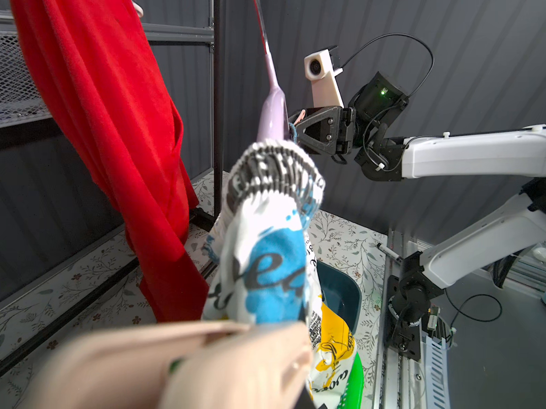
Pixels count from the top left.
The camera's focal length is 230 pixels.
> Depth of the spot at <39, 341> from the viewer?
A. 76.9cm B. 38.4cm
B
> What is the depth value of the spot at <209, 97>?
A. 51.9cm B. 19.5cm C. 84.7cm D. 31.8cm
C
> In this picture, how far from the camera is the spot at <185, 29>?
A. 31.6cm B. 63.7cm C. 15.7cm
B
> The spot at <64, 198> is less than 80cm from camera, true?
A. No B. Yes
B
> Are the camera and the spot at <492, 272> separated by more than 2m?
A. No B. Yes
A
